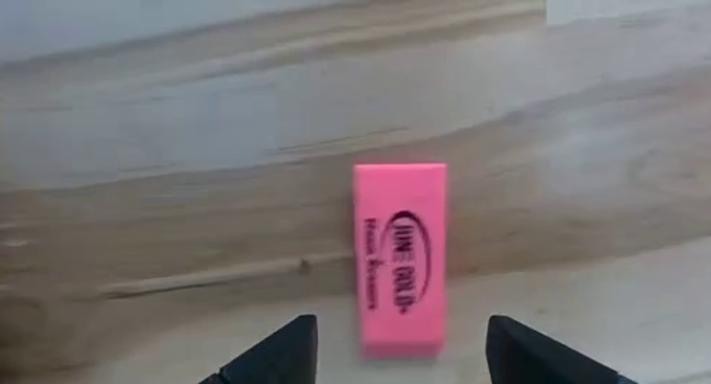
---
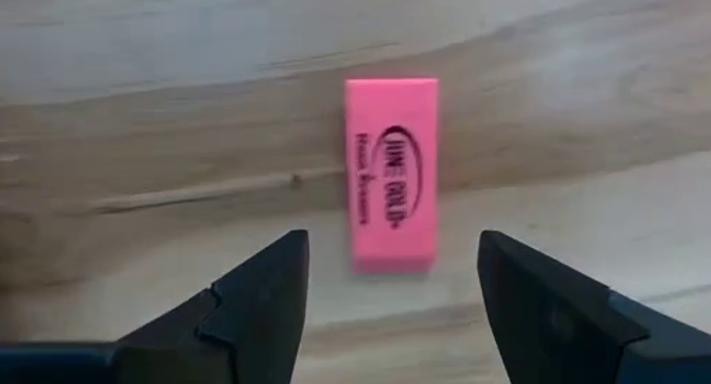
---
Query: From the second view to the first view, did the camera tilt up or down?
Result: up
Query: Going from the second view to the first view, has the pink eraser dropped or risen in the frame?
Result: dropped
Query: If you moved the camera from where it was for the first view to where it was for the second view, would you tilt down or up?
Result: down
